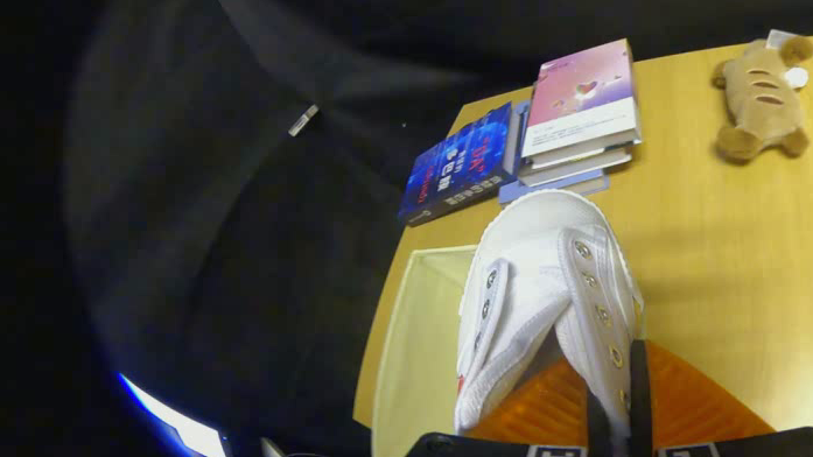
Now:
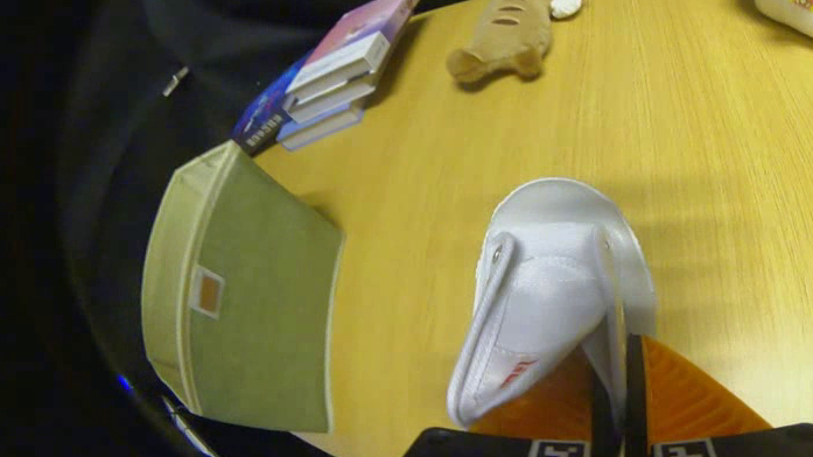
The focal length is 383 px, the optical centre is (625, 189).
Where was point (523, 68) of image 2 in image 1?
[792, 146]
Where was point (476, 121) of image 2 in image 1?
[756, 195]
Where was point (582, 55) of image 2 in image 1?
out of view
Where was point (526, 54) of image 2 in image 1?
[795, 133]
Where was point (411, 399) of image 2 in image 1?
hidden
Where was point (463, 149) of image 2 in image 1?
[761, 223]
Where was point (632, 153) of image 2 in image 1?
out of view
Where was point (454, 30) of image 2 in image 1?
[672, 92]
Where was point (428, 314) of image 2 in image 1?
[769, 372]
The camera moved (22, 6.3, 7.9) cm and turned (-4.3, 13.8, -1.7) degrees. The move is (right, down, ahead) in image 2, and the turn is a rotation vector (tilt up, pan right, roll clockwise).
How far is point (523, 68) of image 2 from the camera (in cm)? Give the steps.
In image 1: (792, 146)
Lens distortion: too large to triangulate
Depth ≈ 40.7 cm
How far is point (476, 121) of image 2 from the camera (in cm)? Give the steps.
In image 1: (756, 195)
Lens distortion: too large to triangulate
Depth ≈ 39.6 cm
